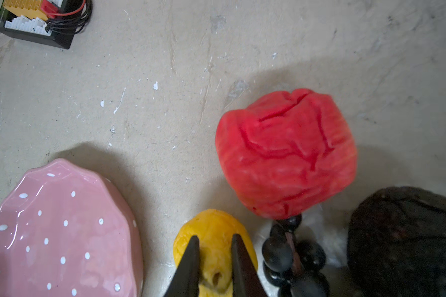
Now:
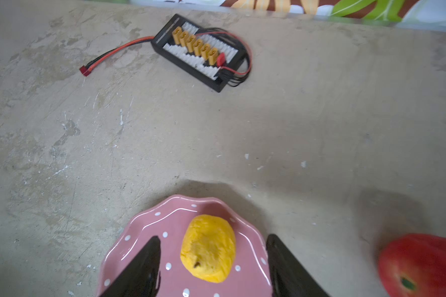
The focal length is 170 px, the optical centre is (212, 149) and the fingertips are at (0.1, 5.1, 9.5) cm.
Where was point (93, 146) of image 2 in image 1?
out of view
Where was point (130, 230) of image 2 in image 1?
[0, 219]
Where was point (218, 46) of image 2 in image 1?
out of view
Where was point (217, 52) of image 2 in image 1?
[41, 1]
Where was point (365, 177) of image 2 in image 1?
[222, 68]
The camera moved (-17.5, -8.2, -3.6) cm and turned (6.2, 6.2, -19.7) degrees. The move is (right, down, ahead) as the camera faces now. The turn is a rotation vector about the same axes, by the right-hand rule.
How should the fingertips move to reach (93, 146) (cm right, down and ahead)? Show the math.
Match in image 1: out of view, so can't triangulate
Depth ≈ 25.2 cm
Right of the camera = (x − centre x) × depth ÷ focal length = (93 − 212) × 25.2 ÷ 170 = -17.6 cm
Down from the camera = (y − centre y) × depth ÷ focal length = (146 − 149) × 25.2 ÷ 170 = -0.4 cm
From the fingertips = (right, down, depth) − fingertips = (-17.6, -0.4, 25.2) − (0.1, 5.1, 9.5) = (-17.7, -5.5, 15.7) cm
Between the fingers? no
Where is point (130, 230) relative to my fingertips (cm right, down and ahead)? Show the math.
Match in image 1: (0, 219)
Lens distortion: small
Corrected for the turn = (0, 219) rotated by (-6.2, -6.2, 19.7) degrees = (-81, 159)
Parallax in x = -81 − 130 = -211 px
Pixels from centre = -81 − 212 = -293 px
Depth = (focal length × move right − pixels from centre × move ahead) ÷ parallax = (170 × (-17.5) − (-293) × (-3.6)) ÷ (-211) = (-2975 − 1054.8) ÷ (-211) = -4029.8 ÷ (-211) = 19.1 cm
Right of the camera ≈ -9.3 cm
Down from the camera ≈ 8.5 cm
From the fingertips = (right, down, depth) − fingertips = (-9.3, 8.5, 19.1) − (0.1, 5.1, 9.5) = (-9.4, 3.4, 9.6) cm
Between the fingers? no
